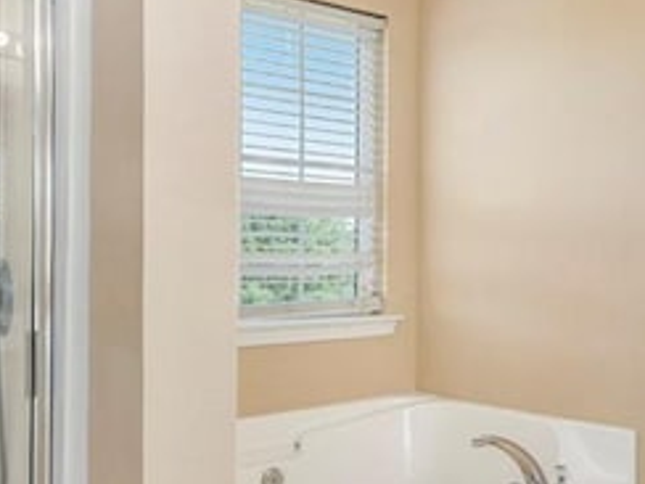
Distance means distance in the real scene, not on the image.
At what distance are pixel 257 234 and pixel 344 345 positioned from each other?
0.56 metres

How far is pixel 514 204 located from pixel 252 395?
1.16m

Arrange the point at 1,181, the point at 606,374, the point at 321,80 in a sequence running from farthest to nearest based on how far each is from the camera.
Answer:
1. the point at 321,80
2. the point at 606,374
3. the point at 1,181

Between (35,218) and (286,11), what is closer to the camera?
(35,218)

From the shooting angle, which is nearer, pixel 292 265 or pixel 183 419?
pixel 183 419

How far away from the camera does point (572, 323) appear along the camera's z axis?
2.86 m

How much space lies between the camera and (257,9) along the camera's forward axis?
309 centimetres

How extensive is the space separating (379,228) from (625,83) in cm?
115

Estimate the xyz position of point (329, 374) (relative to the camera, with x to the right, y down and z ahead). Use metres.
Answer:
(0.03, 0.50, 3.24)

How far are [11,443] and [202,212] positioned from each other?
680 millimetres

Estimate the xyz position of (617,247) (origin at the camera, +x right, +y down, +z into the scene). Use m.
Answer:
(0.96, 0.02, 2.71)

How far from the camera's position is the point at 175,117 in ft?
4.99

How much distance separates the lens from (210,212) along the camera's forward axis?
1.57 m

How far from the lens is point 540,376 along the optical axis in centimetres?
297

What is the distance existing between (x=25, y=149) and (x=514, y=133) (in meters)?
1.85

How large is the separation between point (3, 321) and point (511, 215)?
1.87 meters

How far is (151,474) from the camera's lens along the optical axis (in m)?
1.50

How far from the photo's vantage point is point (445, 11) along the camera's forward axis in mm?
3389

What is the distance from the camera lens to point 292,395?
124 inches

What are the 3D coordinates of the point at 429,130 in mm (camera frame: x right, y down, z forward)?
(444, -454, 3464)

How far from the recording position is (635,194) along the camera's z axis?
2655 mm

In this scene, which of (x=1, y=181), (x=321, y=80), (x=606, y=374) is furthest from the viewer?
(x=321, y=80)
